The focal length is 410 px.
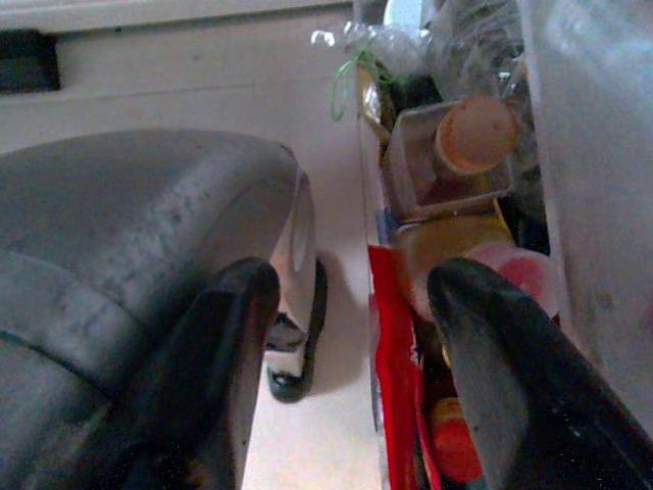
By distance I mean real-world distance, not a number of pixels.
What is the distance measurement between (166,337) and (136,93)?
600 mm

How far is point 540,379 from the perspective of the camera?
61 mm

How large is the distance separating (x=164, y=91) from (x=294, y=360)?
0.414 m

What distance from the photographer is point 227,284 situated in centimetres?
8.3

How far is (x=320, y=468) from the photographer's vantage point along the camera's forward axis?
0.574 m

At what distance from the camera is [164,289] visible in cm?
8.2

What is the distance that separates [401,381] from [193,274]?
0.239 m

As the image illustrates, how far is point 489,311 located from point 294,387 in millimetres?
541

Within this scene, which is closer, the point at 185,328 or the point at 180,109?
the point at 185,328

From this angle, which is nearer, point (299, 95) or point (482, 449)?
point (482, 449)

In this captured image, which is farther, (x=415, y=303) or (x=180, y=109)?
(x=180, y=109)

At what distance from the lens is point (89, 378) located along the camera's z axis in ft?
0.219

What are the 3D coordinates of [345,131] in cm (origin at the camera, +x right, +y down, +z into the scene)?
(2.7, -14.9, 56.2)

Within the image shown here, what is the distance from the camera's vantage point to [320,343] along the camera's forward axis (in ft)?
1.902

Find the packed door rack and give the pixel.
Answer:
(459,183)

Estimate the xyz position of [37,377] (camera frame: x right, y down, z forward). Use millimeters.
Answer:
(-45, 21, 65)

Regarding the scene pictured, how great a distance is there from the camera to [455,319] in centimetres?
8.8

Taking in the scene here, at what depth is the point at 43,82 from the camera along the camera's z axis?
1.893 ft
